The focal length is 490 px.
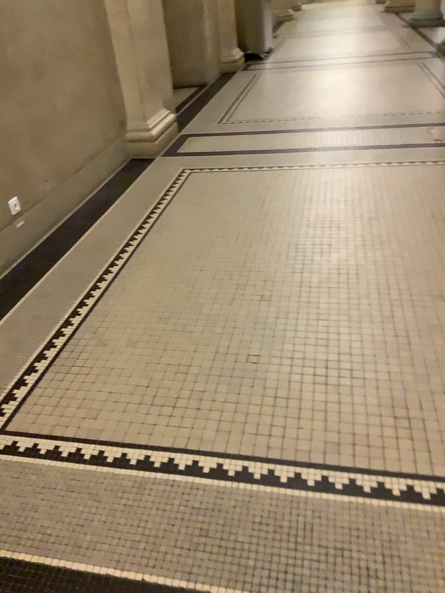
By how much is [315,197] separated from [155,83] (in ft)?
7.69

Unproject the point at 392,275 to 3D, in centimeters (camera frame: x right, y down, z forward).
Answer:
(83, -7, 238)

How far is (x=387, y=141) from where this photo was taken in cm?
418

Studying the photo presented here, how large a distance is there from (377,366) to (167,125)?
3747 mm

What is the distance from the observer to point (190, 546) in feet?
4.32

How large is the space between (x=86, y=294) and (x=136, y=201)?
4.08ft

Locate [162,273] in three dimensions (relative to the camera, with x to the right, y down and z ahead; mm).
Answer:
(-314, -89, 2594)

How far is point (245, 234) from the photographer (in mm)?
2918

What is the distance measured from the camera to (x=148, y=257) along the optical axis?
2.77 m

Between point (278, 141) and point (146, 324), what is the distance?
111 inches

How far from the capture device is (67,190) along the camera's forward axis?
331 centimetres

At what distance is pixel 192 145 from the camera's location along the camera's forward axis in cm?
453

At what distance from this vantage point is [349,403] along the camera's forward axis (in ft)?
5.61

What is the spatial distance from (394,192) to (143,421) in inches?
93.2

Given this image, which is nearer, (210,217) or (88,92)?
(210,217)

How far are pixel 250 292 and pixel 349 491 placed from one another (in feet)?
3.72

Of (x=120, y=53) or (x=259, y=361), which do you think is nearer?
(x=259, y=361)

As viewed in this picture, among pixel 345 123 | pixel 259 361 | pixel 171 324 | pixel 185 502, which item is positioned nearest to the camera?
pixel 185 502

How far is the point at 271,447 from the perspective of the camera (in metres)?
1.58

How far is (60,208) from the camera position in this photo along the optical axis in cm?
325

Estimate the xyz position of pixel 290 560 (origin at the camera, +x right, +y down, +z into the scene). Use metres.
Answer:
(0.18, 0.70, 1.27)

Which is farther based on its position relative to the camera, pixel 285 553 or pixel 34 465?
pixel 34 465

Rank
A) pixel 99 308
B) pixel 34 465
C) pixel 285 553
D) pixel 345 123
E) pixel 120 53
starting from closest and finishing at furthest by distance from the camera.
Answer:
pixel 285 553 → pixel 34 465 → pixel 99 308 → pixel 120 53 → pixel 345 123
